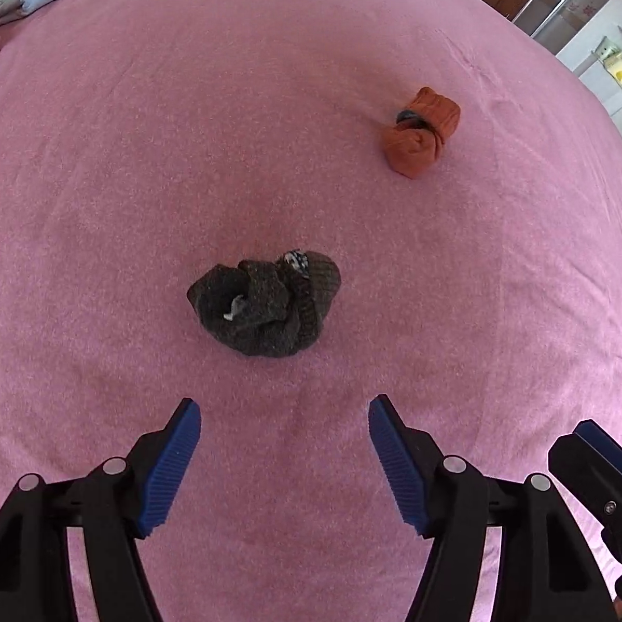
Tell me how wide the dark grey knitted sock is. Report lengths in centimeters. Format: JSON
Answer: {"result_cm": 6.4}
Estimate depth: the dark grey knitted sock. Report lengths in centimeters. Format: JSON
Answer: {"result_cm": 13.9}
what is distance between the dark grey knitted sock at (x=270, y=309) and the pink bedspread at (x=157, y=129)
Report lengths in centimeters. Format: JSON
Answer: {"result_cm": 17.5}
If I'm looking through this camera, how far away is the pink bedspread in centimeters? Format: JSON
Answer: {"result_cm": 19.5}
